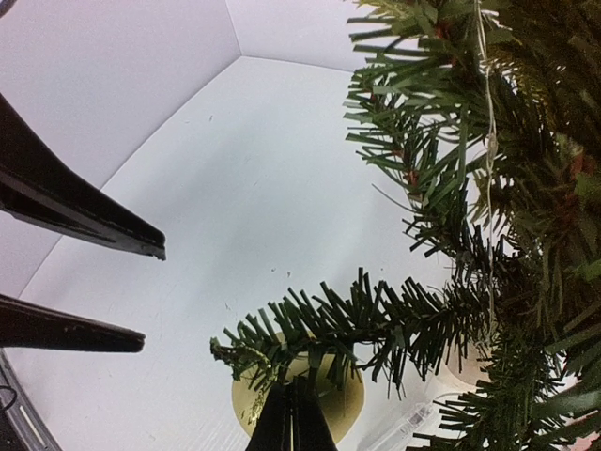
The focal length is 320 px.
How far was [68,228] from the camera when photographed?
87 millimetres

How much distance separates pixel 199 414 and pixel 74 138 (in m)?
0.410

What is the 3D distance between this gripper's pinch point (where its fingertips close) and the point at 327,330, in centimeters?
2.3

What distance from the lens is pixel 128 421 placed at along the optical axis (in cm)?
26.4

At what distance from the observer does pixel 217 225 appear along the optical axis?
1.250ft

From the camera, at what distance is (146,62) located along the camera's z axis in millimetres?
445

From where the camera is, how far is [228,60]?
604 mm

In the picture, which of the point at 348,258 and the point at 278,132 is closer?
the point at 348,258

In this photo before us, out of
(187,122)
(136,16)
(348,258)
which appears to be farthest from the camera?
(187,122)

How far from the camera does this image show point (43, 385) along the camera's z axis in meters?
0.293

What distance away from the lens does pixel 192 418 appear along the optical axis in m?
0.262

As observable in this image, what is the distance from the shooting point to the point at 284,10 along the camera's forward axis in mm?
489

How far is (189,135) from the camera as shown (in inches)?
19.27

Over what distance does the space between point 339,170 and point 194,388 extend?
11.76 inches

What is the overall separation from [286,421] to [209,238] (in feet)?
1.043

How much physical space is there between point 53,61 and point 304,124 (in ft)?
1.239

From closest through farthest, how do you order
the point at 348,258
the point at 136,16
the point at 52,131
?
1. the point at 348,258
2. the point at 52,131
3. the point at 136,16

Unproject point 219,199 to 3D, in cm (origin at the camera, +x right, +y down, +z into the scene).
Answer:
(-9.5, -3.4, 40.3)

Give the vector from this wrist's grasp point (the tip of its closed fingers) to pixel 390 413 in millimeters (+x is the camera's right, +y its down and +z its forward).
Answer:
(84, 111, 147)

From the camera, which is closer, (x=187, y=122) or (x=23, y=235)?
(x=23, y=235)

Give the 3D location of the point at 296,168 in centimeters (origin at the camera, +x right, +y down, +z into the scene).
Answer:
(0.3, -7.4, 41.0)

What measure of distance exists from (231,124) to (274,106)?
0.244 feet

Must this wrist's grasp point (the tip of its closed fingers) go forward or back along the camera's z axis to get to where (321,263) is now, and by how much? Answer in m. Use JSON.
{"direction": "forward", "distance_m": 0.238}

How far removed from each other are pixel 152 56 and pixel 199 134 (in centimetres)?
16.2

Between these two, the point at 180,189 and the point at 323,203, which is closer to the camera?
the point at 323,203

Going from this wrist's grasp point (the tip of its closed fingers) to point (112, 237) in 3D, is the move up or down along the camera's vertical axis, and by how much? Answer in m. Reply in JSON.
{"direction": "up", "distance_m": 0.049}

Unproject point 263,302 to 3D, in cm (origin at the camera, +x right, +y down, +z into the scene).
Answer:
(-3.1, 7.7, 31.9)
